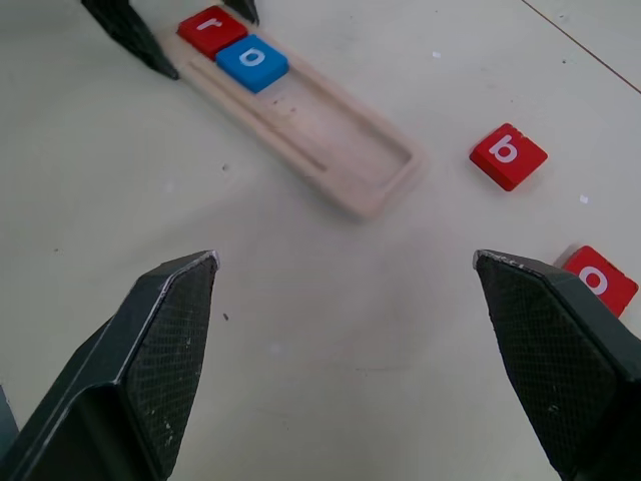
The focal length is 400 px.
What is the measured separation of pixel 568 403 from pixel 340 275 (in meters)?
0.118

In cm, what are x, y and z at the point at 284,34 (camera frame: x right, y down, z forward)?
(-1.9, -12.5, 23.8)

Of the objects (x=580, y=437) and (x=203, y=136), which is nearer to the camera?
(x=580, y=437)

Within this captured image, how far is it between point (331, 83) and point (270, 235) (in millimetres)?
101

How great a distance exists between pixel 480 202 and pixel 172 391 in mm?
174

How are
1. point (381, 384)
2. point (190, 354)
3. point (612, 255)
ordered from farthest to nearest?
point (612, 255) > point (381, 384) > point (190, 354)

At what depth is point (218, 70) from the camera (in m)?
0.227

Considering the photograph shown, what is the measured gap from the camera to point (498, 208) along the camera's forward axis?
0.197m

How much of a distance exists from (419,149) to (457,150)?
0.021m

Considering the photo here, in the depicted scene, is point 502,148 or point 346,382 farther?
point 502,148

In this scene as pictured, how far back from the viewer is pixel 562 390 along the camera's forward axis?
0.068 meters

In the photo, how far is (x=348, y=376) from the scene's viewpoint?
15.4 cm

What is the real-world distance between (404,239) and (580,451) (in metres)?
0.128

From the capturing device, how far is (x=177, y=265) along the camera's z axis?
0.278 feet

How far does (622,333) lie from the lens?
62 millimetres

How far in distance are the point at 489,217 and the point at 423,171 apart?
0.131 ft

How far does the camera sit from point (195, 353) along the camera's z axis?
0.274 ft

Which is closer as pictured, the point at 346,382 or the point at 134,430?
the point at 134,430

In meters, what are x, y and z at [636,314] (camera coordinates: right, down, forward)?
(0.142, 0.033, 0.173)

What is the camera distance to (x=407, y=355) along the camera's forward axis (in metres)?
0.154

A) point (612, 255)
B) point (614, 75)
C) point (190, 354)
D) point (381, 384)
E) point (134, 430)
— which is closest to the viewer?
point (134, 430)

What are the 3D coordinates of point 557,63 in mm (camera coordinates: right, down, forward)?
(149, -109, 241)

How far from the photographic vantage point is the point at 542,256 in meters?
0.186
